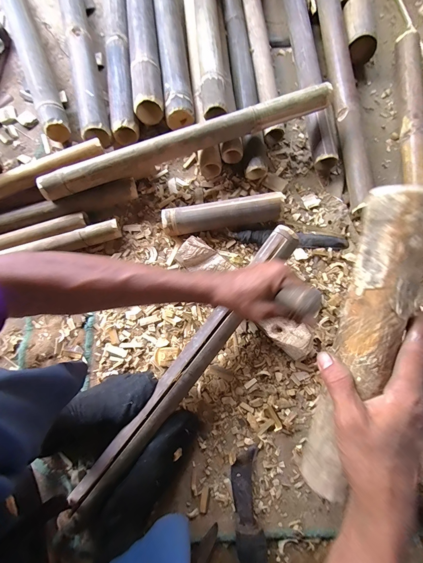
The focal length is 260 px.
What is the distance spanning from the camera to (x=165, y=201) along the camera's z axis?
2.052 ft

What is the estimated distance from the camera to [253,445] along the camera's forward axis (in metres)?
0.519

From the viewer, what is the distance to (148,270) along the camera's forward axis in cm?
32.2

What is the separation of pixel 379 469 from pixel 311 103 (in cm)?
64.8

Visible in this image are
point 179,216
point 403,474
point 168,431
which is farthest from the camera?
point 179,216

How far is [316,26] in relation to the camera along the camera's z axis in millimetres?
726

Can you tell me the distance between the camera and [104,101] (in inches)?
26.07

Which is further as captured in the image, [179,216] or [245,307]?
[179,216]

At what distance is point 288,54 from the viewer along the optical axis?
2.406ft

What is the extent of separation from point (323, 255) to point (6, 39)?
101.2 centimetres

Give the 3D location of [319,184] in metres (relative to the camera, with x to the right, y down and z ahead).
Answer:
(0.266, -0.240, 0.644)

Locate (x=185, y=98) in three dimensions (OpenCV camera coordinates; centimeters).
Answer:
(-5.9, -42.0, 59.8)

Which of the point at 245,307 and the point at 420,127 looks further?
the point at 420,127

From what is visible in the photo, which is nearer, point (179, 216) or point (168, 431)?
point (168, 431)

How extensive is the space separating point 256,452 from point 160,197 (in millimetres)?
587

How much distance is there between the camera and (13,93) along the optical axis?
2.301 ft

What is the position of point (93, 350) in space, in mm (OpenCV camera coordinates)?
(-248, 146, 551)

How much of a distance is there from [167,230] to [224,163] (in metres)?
0.230

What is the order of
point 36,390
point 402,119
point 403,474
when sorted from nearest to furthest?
1. point 403,474
2. point 36,390
3. point 402,119

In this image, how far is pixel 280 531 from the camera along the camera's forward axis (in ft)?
1.591

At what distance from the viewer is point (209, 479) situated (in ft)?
1.657

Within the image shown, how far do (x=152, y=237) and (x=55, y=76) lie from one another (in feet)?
1.859

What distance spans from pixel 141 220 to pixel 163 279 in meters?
0.353
